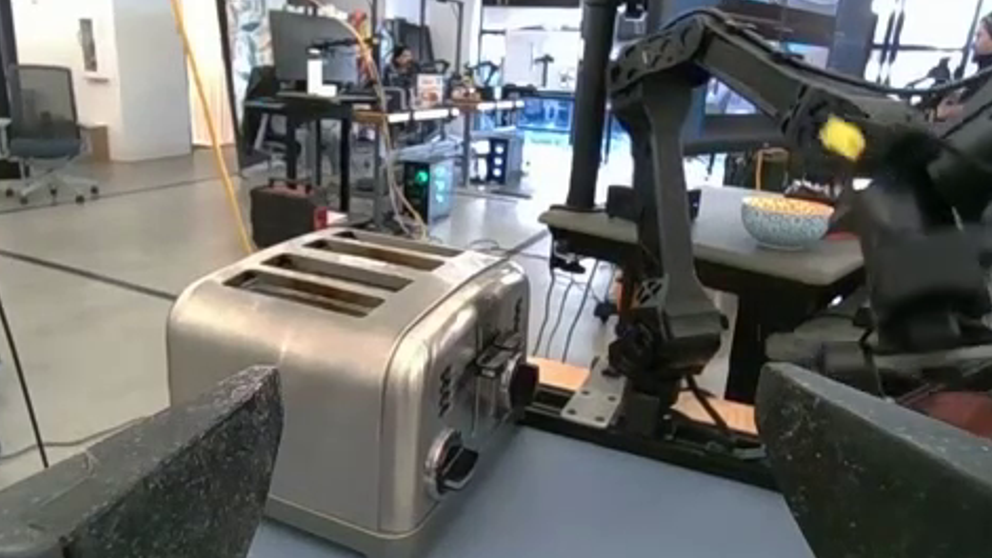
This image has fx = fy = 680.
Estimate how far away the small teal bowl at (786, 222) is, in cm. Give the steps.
True size ≈ 11.9 cm
Edge pixels: (744, 223), (828, 223)
Apparent size = 828 - 744 = 84 px
Depth = focal length × true size / apparent size = 680 × 11.9 / 84 = 96.3 cm
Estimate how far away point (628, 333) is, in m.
0.719
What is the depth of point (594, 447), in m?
0.769
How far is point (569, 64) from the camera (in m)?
5.125
